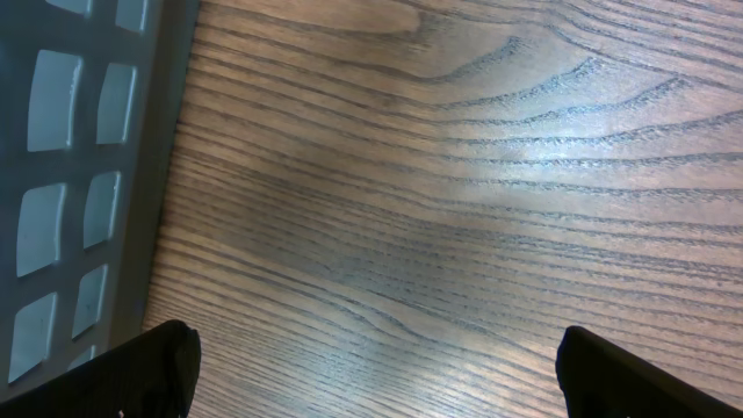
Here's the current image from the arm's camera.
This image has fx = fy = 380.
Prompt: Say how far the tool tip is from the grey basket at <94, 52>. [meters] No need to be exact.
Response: 0.11 meters

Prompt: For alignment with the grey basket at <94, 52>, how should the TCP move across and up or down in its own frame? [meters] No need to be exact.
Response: 0.08 meters left; 0.07 meters up

